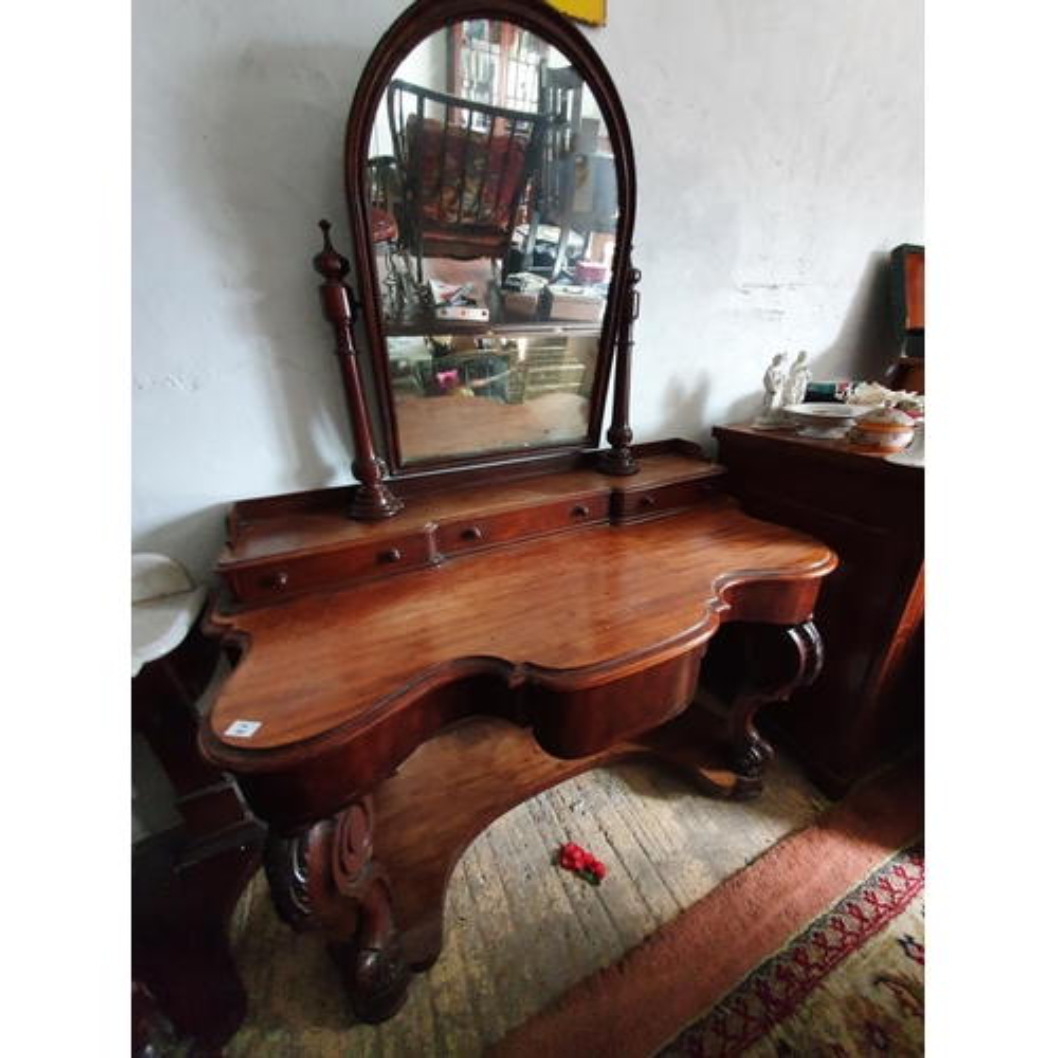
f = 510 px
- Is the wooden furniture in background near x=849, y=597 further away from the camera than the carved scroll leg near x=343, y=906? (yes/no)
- Yes.
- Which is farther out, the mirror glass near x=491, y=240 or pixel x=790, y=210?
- Pixel x=790, y=210 is farther.
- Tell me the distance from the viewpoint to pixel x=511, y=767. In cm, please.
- Its depth is about 124.9 centimetres.
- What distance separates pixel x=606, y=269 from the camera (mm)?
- I'd say 1082 millimetres.
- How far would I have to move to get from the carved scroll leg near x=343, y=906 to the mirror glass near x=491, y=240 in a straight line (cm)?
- It comes to 117.7 centimetres.
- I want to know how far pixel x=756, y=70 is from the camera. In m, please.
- Maybe 1.156 metres.
